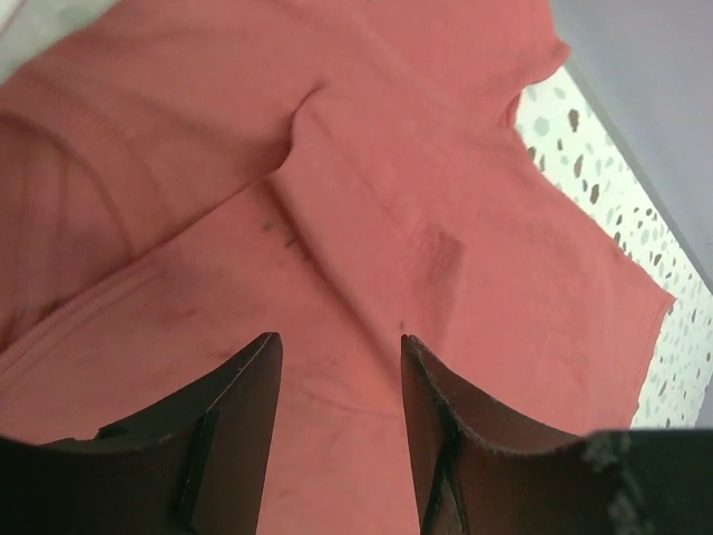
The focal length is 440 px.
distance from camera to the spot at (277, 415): 9.4 in.
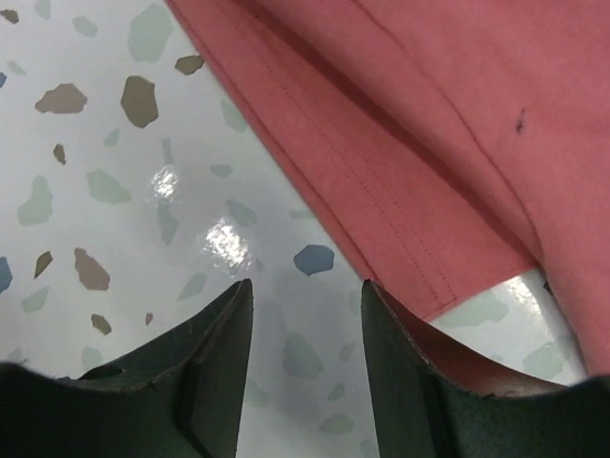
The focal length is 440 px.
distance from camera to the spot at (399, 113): 6.1 in.
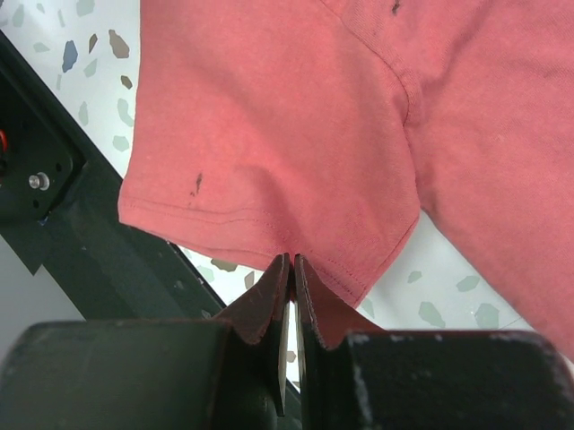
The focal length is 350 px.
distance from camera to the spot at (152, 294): 9.7 in.
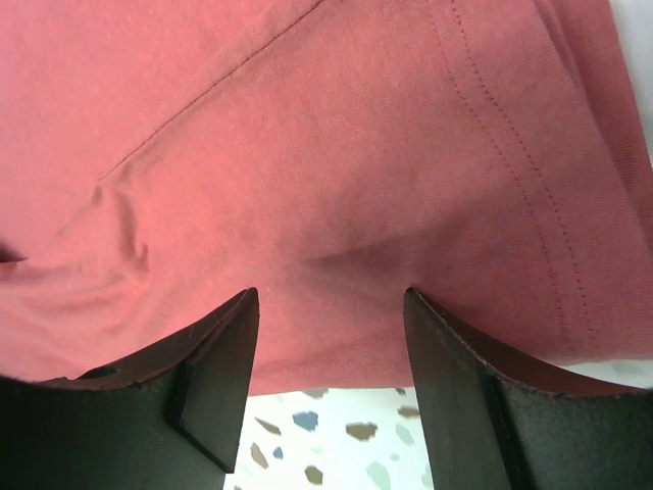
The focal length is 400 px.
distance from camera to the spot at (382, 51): 4.6 in.
